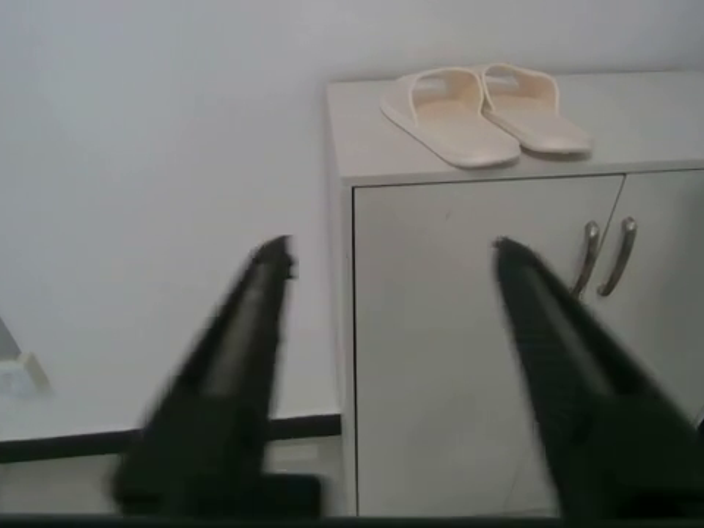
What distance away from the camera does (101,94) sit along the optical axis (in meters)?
0.53

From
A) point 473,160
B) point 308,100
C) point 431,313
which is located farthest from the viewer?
point 308,100

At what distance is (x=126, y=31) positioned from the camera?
0.50 meters

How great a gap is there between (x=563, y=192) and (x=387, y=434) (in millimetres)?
337

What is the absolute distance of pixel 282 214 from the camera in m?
0.64

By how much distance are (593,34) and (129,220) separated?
626 millimetres

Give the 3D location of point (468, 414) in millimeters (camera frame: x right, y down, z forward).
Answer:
(137, 177, 556)

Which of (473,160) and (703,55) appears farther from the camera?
(703,55)

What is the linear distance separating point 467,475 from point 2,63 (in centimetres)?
75.5

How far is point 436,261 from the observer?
15.79 inches

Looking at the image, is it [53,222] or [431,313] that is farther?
[53,222]

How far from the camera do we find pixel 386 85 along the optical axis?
1.786 feet

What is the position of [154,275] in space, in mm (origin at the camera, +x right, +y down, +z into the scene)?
(-279, 15, 670)

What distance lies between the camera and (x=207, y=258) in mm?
666

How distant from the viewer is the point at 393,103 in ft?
1.45

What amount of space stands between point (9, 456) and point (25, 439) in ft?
0.17

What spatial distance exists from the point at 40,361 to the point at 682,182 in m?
0.86

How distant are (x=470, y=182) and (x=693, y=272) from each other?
26.8 cm

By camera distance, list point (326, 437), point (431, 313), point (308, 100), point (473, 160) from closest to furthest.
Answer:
point (473, 160)
point (431, 313)
point (308, 100)
point (326, 437)

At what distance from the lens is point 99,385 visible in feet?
2.54

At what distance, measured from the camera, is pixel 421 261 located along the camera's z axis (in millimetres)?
398

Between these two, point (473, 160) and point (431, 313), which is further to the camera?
point (431, 313)

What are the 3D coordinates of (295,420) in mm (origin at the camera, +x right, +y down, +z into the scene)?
(-105, 290, 878)
